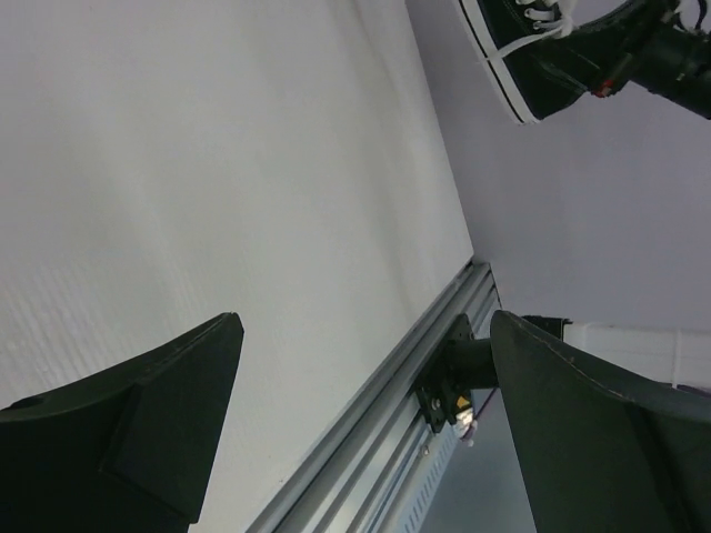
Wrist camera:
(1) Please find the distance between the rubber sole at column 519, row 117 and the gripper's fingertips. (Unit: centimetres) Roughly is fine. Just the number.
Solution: 44
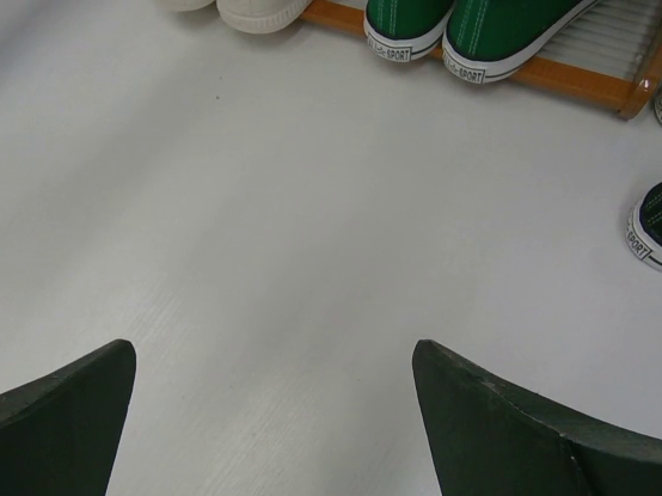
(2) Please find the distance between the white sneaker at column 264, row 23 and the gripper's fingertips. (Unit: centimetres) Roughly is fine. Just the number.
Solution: 37
